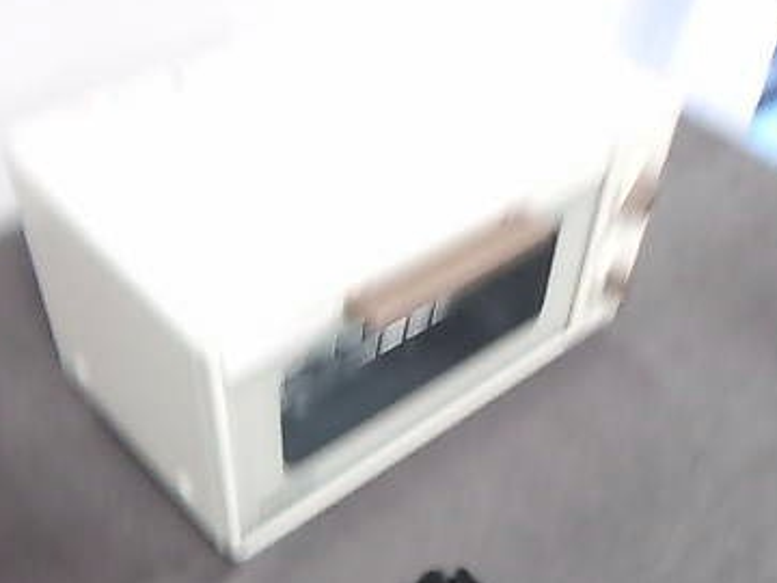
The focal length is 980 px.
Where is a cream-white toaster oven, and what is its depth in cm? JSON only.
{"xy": [303, 253], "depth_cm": 51.1}
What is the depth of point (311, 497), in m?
0.63
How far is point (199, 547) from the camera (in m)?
0.64
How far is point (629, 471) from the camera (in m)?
0.71
